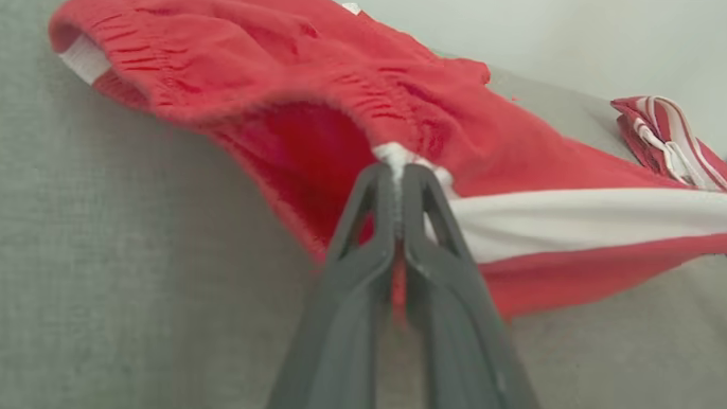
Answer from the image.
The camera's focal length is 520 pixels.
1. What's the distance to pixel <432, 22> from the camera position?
62.2 cm
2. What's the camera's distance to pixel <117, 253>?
17.5 cm
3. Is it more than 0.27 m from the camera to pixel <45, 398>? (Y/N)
N
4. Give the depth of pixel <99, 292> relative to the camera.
16.4 cm
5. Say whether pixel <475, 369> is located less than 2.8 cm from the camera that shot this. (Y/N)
N
